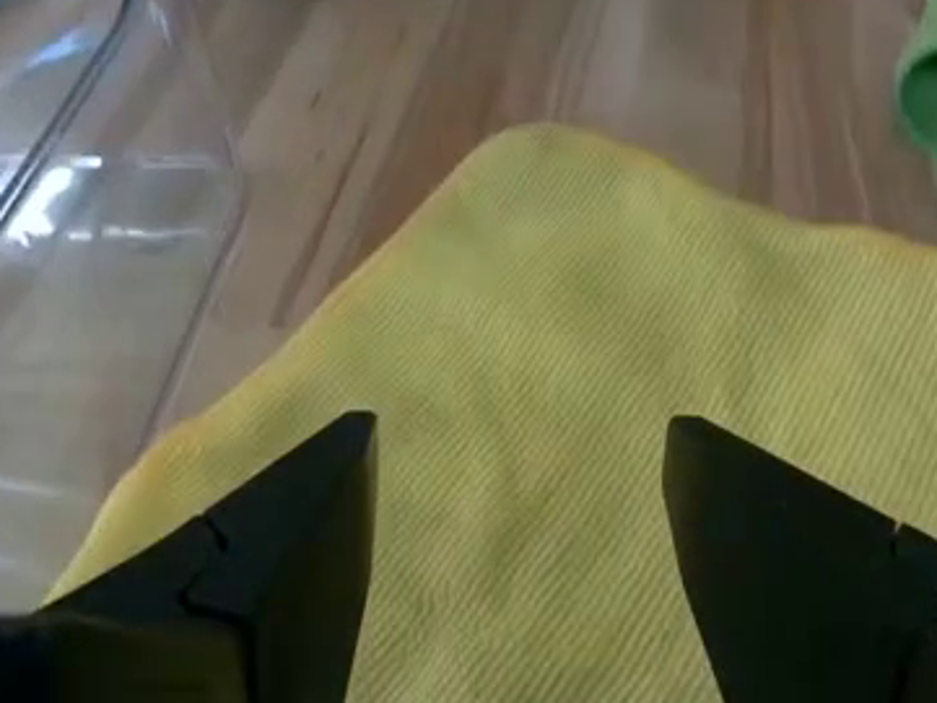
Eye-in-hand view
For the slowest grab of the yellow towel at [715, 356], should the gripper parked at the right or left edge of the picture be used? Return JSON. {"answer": "left"}
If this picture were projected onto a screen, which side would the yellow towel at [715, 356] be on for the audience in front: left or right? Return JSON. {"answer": "right"}
